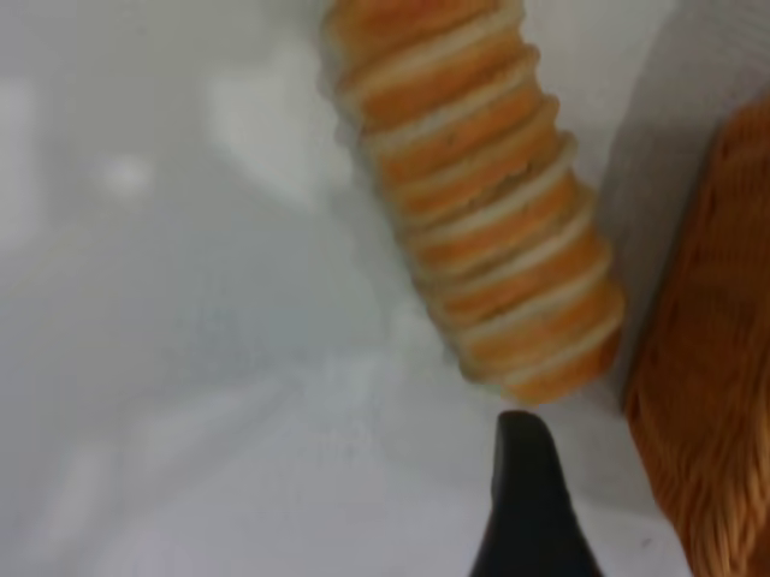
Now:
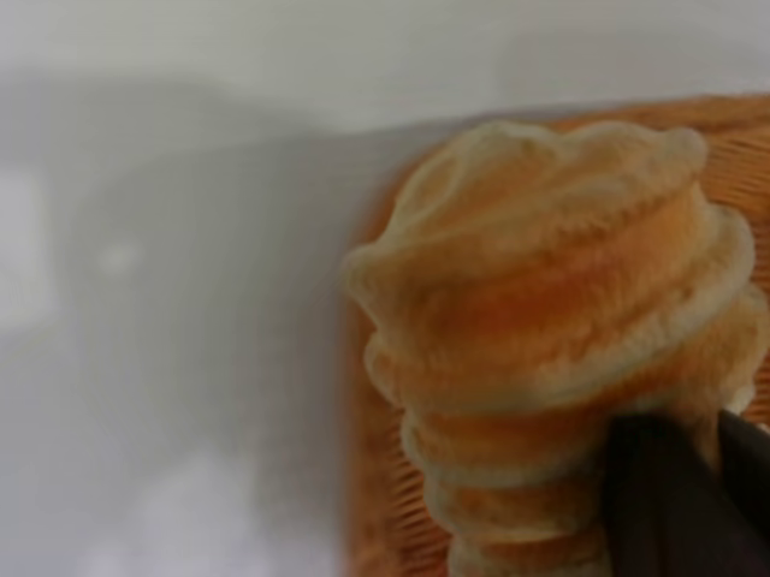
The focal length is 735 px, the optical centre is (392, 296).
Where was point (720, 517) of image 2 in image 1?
on the gripper
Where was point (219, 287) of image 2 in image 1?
[617, 80]
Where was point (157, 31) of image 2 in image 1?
out of view
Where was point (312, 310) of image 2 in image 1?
[675, 143]
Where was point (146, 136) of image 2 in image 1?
out of view
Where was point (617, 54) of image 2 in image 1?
out of view
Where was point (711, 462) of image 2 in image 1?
on the gripper
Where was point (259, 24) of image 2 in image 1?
out of view
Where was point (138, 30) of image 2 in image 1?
out of view
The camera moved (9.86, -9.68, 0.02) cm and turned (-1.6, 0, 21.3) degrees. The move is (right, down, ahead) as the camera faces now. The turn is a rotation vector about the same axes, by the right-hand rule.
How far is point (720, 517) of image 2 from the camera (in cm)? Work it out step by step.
Same point in image 1: it moves with the camera, so can't triangulate
Depth by eye ≈ 9.4 cm
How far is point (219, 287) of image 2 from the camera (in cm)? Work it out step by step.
Same point in image 1: (617, 80)
Lens distortion: small
With the camera's turn undone = (617, 80) rotated by (1.6, 0, -21.3) degrees = (521, -10)
Parallax in x = 521 - 219 = 302 px
Pixels from centre = 521 - 392 = 129 px
Depth = (focal length · move right - pixels from centre · move ahead) / parallax = (735 · 9.86 - 129 · 0.02) / 302 = (7247.1 - 2.58) / 302 = 7244.52 / 302 = 24.0 cm
